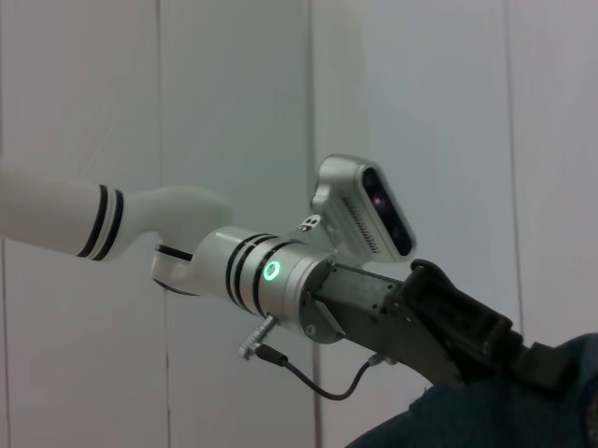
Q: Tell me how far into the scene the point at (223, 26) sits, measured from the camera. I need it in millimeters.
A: Around 1185 mm.
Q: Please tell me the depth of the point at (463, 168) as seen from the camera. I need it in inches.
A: Around 27.6 in.
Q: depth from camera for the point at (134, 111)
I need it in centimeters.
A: Around 116.8 cm.
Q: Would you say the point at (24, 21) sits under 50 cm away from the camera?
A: No.
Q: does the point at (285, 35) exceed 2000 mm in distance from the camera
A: No.
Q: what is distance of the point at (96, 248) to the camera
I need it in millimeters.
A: Around 480 mm.
